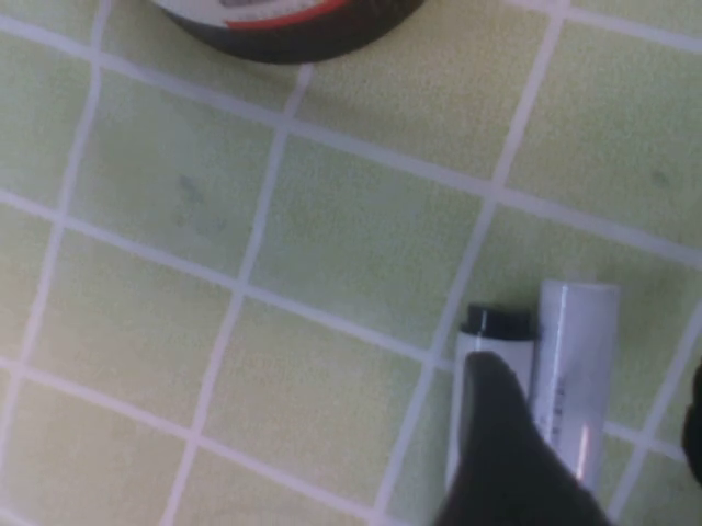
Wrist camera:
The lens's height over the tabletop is 15.1 cm.
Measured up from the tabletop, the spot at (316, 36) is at 1.6 cm.
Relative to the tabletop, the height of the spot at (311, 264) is 0.0 cm.
